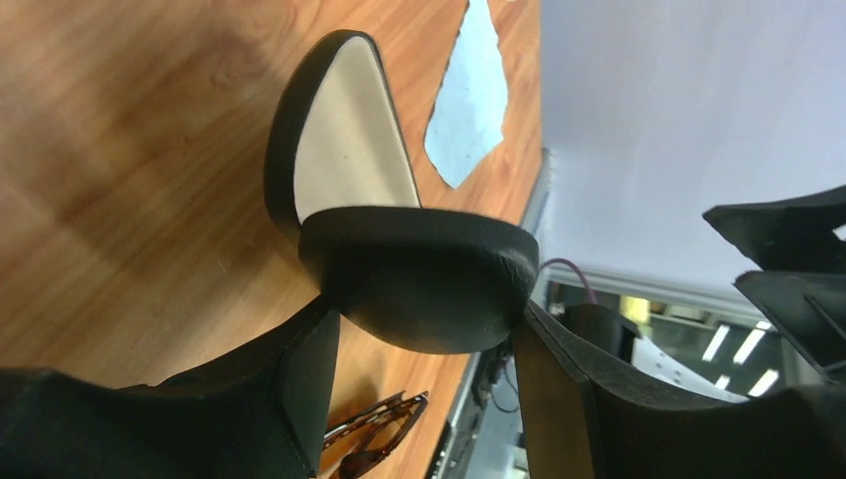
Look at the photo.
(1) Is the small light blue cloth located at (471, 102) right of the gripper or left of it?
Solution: right
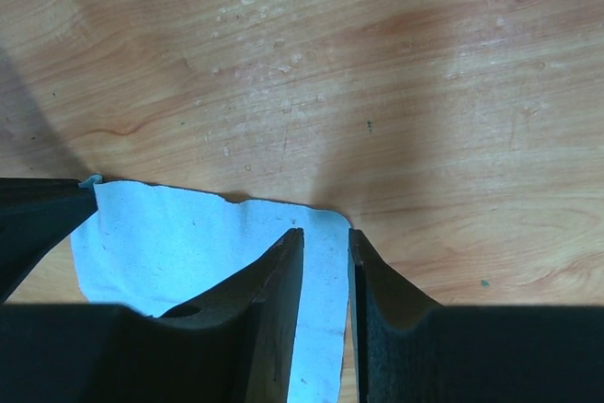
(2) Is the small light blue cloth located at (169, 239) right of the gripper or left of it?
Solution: left
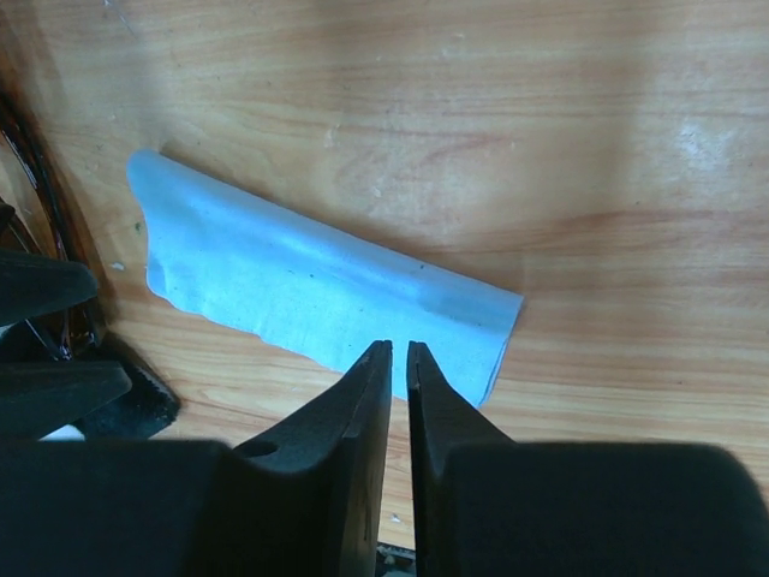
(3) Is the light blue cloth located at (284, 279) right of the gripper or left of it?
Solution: left
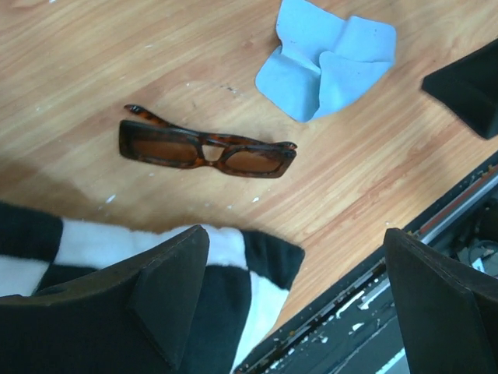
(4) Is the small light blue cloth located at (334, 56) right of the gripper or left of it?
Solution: right
